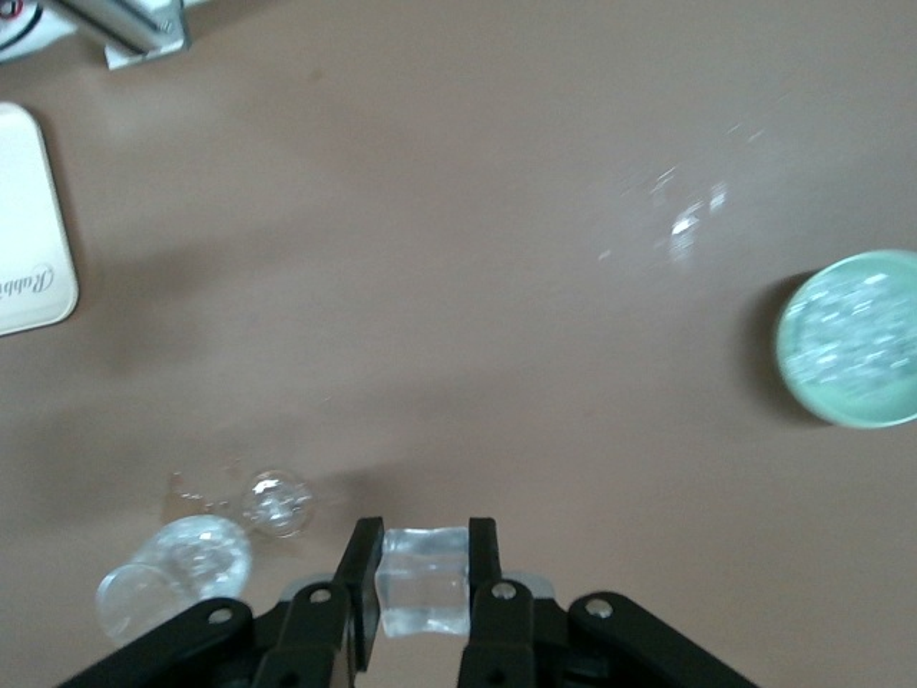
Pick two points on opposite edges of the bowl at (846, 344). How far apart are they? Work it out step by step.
Actual size ≈ 13.2 cm
Edges: (846, 258), (846, 424)
Size in the image = 424 - 258 = 166 px
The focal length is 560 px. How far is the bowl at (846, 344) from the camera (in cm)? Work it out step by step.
Distance = focal length * actual size / size in the image = 560 * 13.2 / 166 = 44.5 cm
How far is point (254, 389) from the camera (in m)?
0.548
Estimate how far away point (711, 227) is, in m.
0.482
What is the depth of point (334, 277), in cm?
52.9
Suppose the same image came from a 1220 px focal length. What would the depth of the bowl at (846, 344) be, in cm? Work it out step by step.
Distance = focal length * actual size / size in the image = 1220 * 13.2 / 166 = 97.0 cm
